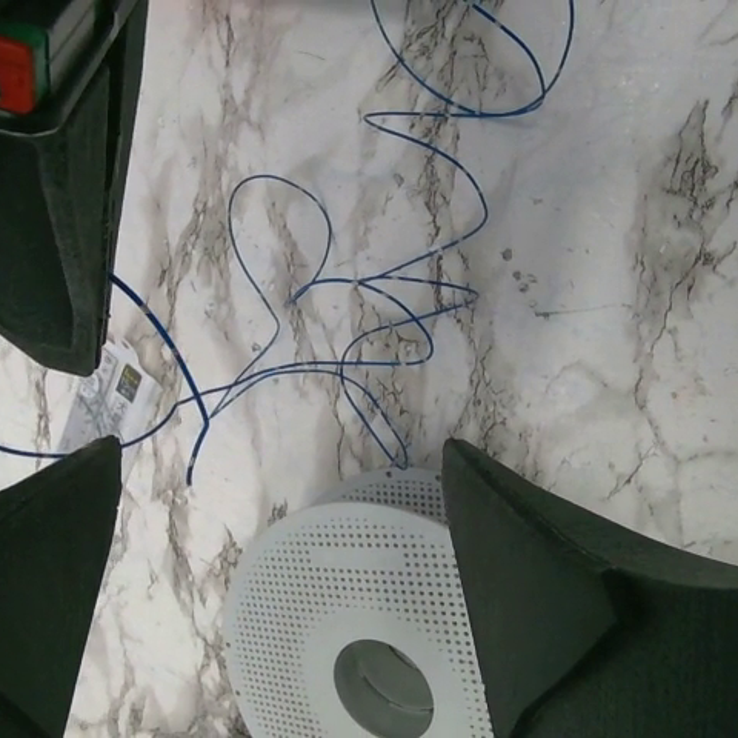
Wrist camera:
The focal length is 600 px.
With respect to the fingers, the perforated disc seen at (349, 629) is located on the right.
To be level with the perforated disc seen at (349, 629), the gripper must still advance 1.7 cm.
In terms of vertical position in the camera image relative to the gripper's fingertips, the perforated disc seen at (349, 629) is further down.
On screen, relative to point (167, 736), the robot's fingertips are higher.
